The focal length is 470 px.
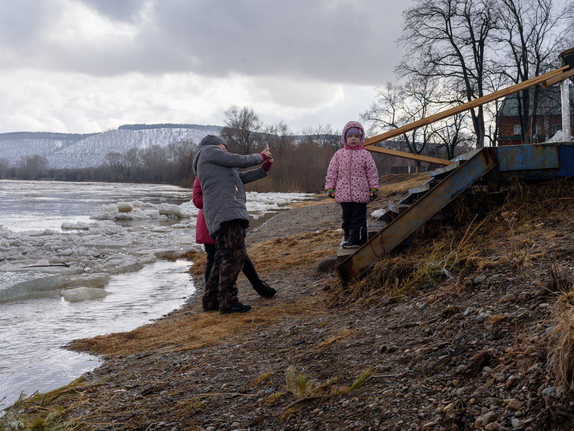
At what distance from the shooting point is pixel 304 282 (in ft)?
20.2

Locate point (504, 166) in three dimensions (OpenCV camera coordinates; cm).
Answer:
(224, -50, 487)

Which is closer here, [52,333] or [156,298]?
[52,333]

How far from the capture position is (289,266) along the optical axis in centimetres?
748

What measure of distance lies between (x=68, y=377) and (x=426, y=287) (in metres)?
3.10

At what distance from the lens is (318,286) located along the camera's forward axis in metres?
5.64

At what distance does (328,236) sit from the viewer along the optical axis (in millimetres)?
9720

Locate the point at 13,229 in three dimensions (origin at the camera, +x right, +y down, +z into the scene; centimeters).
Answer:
(-907, 47, 1534)

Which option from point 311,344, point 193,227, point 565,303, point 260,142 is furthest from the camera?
point 260,142

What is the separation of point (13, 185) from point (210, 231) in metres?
78.4

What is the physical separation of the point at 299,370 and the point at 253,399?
377 millimetres

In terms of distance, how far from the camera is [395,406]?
2.23 meters

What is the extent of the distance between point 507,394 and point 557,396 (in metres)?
0.22

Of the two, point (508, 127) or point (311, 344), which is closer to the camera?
point (311, 344)

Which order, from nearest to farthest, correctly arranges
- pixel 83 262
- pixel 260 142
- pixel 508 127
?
1. pixel 83 262
2. pixel 508 127
3. pixel 260 142

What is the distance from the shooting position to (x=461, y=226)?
4.98 m

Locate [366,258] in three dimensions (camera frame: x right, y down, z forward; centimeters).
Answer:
(81, 44, 479)

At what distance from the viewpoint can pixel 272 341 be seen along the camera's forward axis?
150 inches

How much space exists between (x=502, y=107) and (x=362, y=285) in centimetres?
3515

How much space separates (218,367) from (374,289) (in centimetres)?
166

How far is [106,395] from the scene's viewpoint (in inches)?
126

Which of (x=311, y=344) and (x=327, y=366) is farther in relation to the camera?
(x=311, y=344)

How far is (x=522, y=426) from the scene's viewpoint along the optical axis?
5.90 feet
